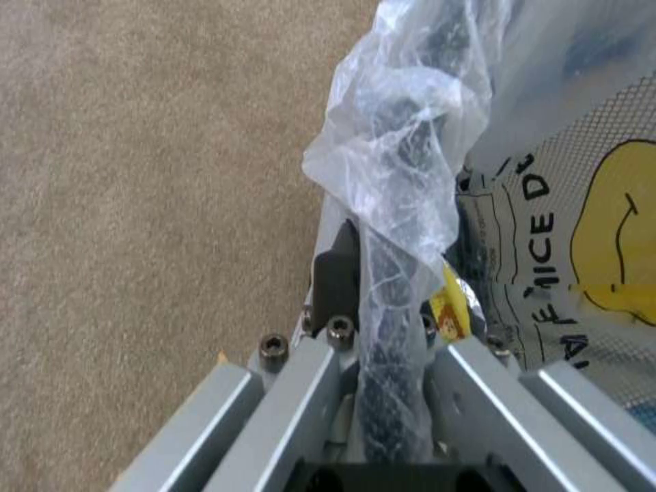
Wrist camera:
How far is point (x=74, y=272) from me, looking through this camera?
~33.0 centimetres
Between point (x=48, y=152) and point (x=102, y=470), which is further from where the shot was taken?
point (x=48, y=152)
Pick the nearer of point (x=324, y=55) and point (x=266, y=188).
point (x=266, y=188)
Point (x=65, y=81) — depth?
~38.0 centimetres
